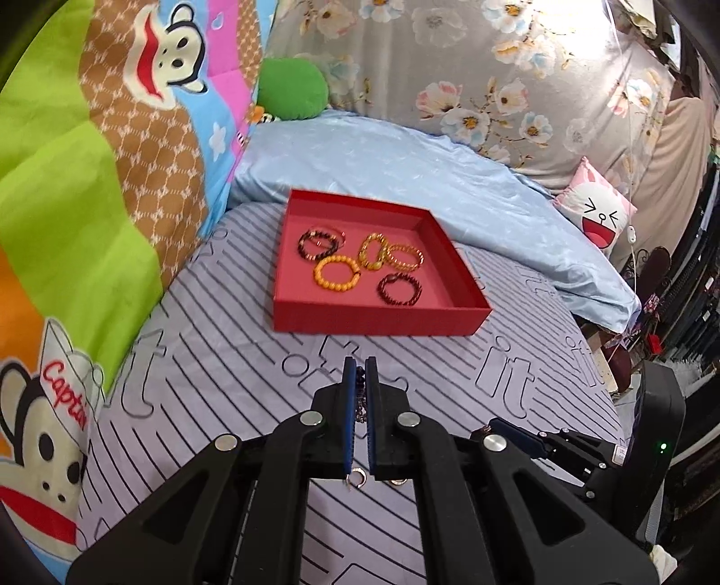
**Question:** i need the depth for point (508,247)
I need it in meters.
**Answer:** 0.509 m

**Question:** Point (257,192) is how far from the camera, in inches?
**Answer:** 17.5 in

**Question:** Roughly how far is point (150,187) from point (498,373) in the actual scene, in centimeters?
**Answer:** 46.7 cm

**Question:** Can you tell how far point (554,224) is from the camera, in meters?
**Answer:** 0.781 m

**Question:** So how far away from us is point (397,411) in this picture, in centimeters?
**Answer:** 8.6 cm

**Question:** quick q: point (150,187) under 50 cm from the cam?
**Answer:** yes

